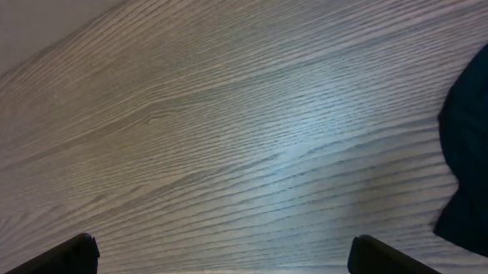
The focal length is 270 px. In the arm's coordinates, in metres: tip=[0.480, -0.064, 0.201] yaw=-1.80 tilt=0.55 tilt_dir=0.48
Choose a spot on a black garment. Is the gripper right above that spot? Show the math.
Black garment: pixel (464, 225)
Going straight down, the gripper lands at: (297, 179)
Error right in the picture ≈ 0.141 m
Error up in the picture ≈ -0.032 m
Picture right, in the arm's axes = (cos(yaw), sin(yaw)) = (cos(-1.80), sin(-1.80)) = (-0.227, -0.974)
Picture up, in the arm's axes = (-sin(yaw), cos(yaw)) = (0.974, -0.227)
Move = error right × picture right + error up × picture up = 0.141 × (-0.227, -0.974) + (-0.032) × (0.974, -0.227) = (-0.063, -0.130) m
Target = tip + move = (0.480, -0.064) + (-0.063, -0.130) = (0.417, -0.194) m
Distance to move = √((-0.063)² + (-0.130)²) = 0.144 m
Lined up (within 0.02 m)? 0.144 ≥ 0.02, so no
